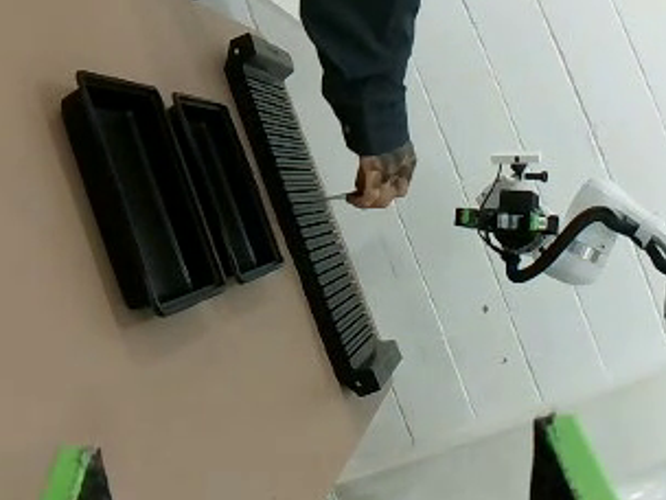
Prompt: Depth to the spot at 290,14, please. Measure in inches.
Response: Around 60.3 in.

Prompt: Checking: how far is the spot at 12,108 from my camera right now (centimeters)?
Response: Maybe 50.1 cm.

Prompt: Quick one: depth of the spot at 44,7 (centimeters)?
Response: The depth is 58.4 cm.

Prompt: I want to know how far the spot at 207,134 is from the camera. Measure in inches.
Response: Somewhere near 30.9 in.

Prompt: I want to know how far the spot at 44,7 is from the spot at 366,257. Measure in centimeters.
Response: About 164.7 cm.

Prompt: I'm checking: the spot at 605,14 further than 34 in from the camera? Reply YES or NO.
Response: YES.

